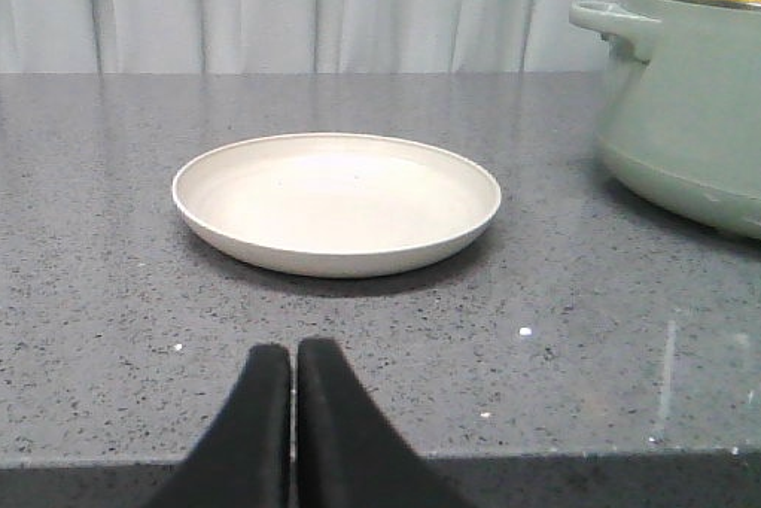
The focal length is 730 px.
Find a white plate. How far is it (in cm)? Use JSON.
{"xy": [311, 203], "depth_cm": 47.3}
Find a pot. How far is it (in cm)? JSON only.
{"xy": [691, 113], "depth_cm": 40.8}
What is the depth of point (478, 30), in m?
0.837
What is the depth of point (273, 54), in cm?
85.0
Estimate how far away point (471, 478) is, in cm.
27.3
